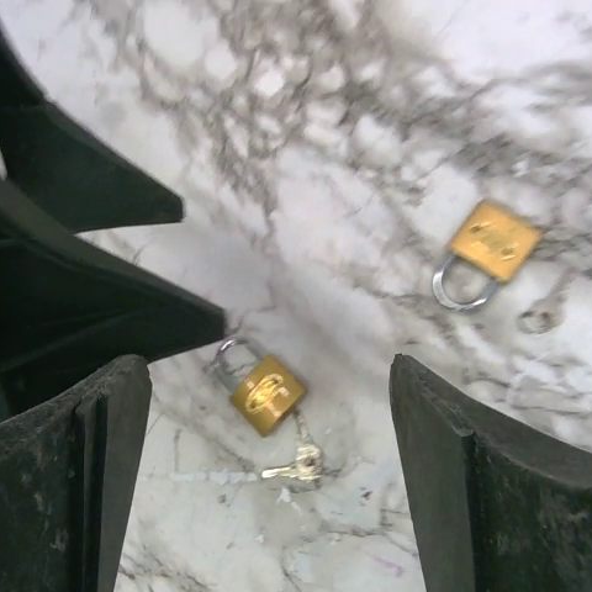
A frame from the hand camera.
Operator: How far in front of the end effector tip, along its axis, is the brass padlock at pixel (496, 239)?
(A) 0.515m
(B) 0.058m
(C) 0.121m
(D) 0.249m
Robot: C
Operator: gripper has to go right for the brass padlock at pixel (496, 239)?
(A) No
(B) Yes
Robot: B
